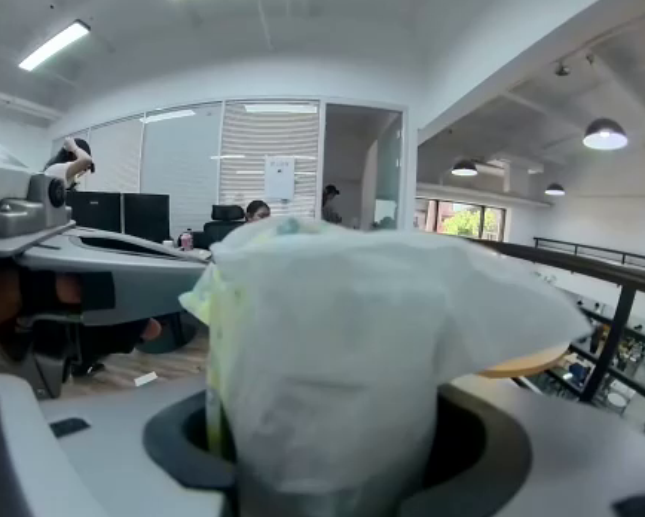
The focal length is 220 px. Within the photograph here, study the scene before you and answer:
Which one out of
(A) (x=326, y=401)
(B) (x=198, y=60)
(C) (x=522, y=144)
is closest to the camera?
(A) (x=326, y=401)

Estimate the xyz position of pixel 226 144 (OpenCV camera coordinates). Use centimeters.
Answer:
(-91.7, -107.6, 191.3)

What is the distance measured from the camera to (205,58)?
5.596 feet

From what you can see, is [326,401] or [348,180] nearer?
[326,401]

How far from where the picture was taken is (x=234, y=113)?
1853 mm

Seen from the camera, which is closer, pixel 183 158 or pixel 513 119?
pixel 183 158

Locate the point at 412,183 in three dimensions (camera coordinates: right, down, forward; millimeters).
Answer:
(867, -726, 2015)

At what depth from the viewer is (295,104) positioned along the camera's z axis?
1860 mm

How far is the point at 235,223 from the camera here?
168.3 cm

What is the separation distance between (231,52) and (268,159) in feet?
4.15

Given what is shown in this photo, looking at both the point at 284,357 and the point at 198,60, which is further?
the point at 198,60

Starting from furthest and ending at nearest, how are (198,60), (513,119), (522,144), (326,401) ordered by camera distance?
(522,144) → (513,119) → (198,60) → (326,401)

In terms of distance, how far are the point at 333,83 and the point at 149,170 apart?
2053 mm

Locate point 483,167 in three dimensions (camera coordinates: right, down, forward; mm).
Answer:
(2979, -1689, 3431)

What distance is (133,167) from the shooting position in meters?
1.90

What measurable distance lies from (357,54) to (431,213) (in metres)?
4.04

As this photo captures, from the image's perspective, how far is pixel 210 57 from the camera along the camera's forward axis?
1704mm

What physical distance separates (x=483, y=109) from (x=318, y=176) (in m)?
3.22

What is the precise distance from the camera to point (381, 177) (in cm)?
258.1

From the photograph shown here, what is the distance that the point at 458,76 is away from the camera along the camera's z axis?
1.21 meters

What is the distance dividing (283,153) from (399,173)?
1.13m

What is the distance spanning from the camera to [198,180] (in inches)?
77.53

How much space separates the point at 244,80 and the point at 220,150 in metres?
0.74
